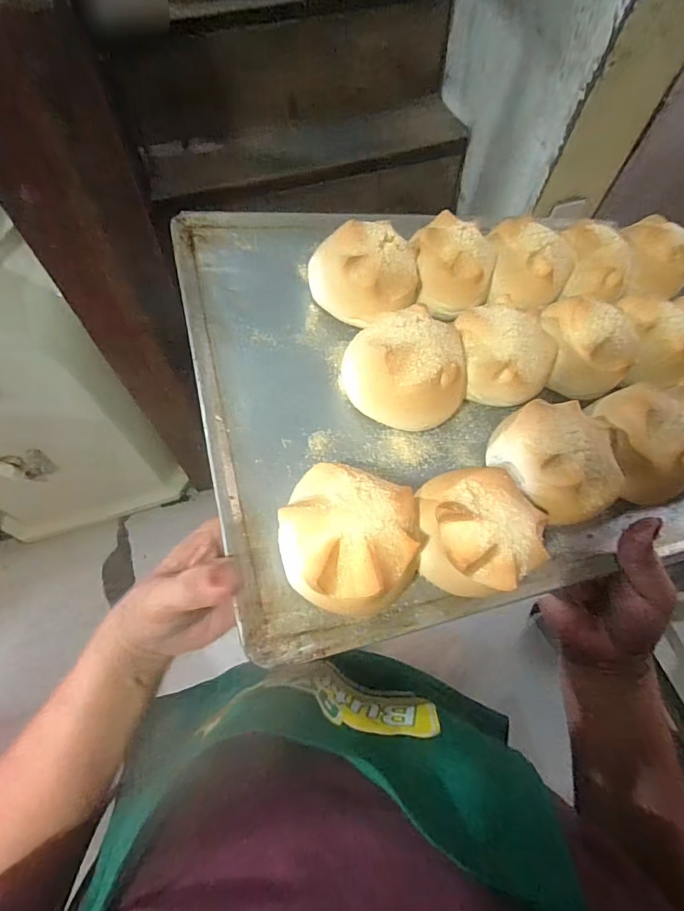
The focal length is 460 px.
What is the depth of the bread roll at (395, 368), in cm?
28.9
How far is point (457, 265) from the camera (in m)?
0.323
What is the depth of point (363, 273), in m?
0.300
